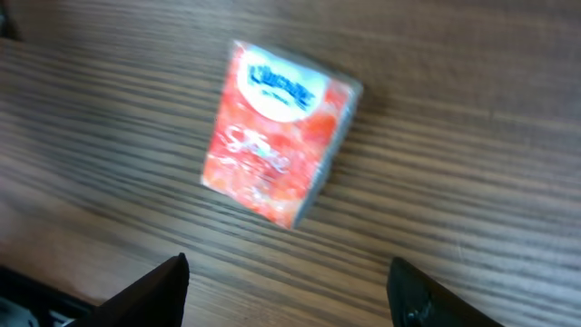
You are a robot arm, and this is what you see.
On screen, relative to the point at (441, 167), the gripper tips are lower.
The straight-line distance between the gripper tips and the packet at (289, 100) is 65mm.
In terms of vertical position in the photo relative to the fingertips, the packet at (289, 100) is further up.
